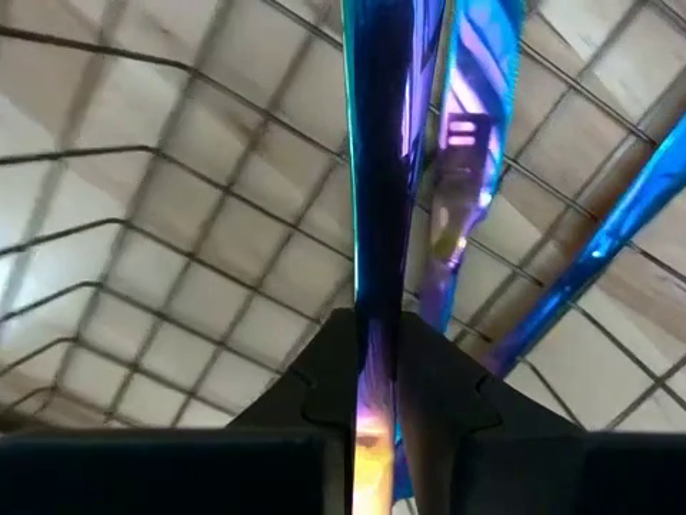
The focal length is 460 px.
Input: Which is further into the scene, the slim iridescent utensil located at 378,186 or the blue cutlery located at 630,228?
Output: I think the blue cutlery.
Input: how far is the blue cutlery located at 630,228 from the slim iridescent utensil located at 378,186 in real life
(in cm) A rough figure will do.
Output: About 12 cm.
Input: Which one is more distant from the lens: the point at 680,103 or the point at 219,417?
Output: Looks like the point at 219,417.
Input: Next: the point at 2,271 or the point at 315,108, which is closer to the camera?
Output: Should be the point at 315,108.
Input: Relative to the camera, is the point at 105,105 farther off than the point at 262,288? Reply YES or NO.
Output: NO.
